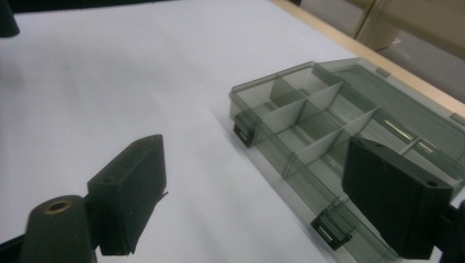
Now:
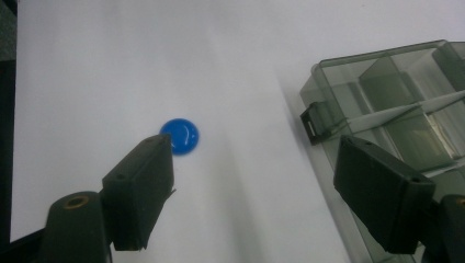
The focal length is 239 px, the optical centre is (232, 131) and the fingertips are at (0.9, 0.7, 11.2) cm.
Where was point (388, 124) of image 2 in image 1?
[299, 122]
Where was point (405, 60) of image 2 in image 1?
[296, 80]
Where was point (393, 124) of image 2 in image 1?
[303, 121]
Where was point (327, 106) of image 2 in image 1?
[245, 114]
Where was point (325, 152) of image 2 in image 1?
[260, 151]
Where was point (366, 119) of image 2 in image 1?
[277, 117]
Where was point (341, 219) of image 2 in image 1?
[284, 193]
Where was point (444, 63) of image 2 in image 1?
[320, 75]
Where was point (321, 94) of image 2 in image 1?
[239, 108]
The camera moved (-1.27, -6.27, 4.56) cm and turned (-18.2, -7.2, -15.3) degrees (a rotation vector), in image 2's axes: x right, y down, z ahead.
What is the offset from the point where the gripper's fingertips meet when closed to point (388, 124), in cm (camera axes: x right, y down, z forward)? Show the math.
Match in image 1: (299, 122)
Lens distortion: small
Without the rotation = (299, 122) rotated by (18.2, 7.2, 15.3) degrees = (348, 66)
Shift in y = 66 − 124 = -58 px
Pixels from centre = 66 − 131 = -65 px
Depth = (focal length × move down − pixels from centre × move ahead) / shift = (239 × (-6.27) − (-65) × 4.56) / (-58) = (-1498.53 − (-296.4)) / (-58) = -1202.13 / (-58) = 20.7 cm
Right of the camera ≈ 13.7 cm
Down from the camera ≈ -0.6 cm
Offset = (right, down, depth) − fingertips = (13.7, -0.6, 20.7) − (0.9, 0.7, 11.2) = (12.8, -1.3, 9.5) cm
Between the fingers? no
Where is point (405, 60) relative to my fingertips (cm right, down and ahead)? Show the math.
Match in image 1: (296, 80)
Lens distortion: small
Without the rotation = (296, 80) rotated by (18.2, 7.2, 15.3) degrees = (364, 15)
Shift in y = 15 − 60 = -45 px
Pixels from centre = 15 − 131 = -116 px
Depth = (focal length × move down − pixels from centre × move ahead) / shift = (239 × (-6.27) − (-116) × 4.56) / (-45) = (-1498.53 − (-528.96)) / (-45) = -969.57 / (-45) = 21.5 cm
Right of the camera ≈ 15.7 cm
Down from the camera ≈ -6.5 cm
Offset = (right, down, depth) − fingertips = (15.7, -6.5, 21.5) − (0.9, 0.7, 11.2) = (14.8, -7.2, 10.3) cm
Between the fingers? no
